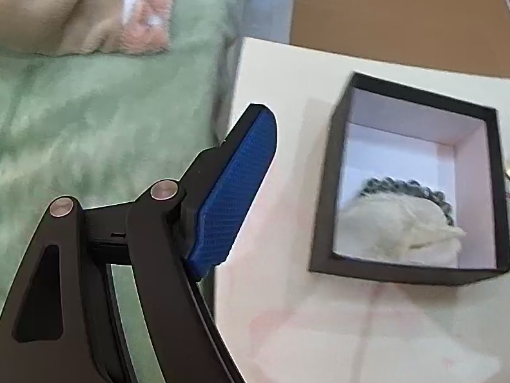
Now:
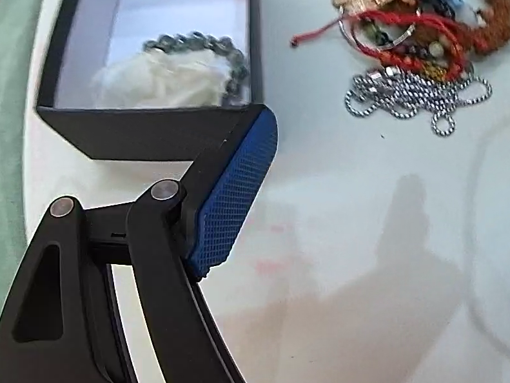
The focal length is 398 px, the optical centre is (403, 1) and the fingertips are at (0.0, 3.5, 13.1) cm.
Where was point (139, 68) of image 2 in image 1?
[393, 217]
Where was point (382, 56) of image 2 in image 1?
out of view
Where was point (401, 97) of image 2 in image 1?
out of view
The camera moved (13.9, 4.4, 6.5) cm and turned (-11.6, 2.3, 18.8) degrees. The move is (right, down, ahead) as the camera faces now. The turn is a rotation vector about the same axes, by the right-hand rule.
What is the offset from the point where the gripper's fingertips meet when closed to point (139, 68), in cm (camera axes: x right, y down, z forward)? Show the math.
Same point in image 1: (393, 217)
Lens distortion: too large to triangulate
Depth ≈ 15.3 cm
Right of the camera ≈ -12.2 cm
Down from the camera ≈ 3.1 cm
Offset = (right, down, depth) − fingertips = (-12.2, 3.1, 15.3) − (0.0, 3.5, 13.1) = (-12.2, -0.4, 2.2) cm
Between the fingers? no
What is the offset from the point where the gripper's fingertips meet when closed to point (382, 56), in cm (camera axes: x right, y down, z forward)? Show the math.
Same point in image 1: out of view, so can't triangulate
Depth ≈ 20.6 cm
Right of the camera = (x − centre x) × depth ÷ focal length = (382 − 403) × 20.6 ÷ 398 = -1.1 cm
Down from the camera = (y − centre y) × depth ÷ focal length = (56 − 1) × 20.6 ÷ 398 = 2.8 cm
Offset = (right, down, depth) − fingertips = (-1.1, 2.8, 20.6) − (0.0, 3.5, 13.1) = (-1.1, -0.7, 7.5) cm
Between the fingers? no
